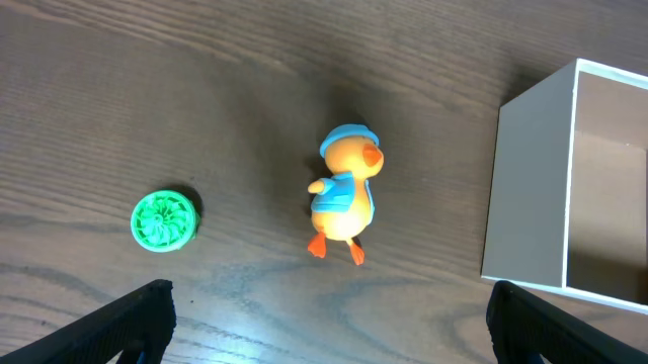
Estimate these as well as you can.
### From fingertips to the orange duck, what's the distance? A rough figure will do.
roughly 0.18 metres

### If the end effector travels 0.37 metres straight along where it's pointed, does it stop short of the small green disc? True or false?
False

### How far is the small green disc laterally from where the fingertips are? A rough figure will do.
0.13 metres to the left.

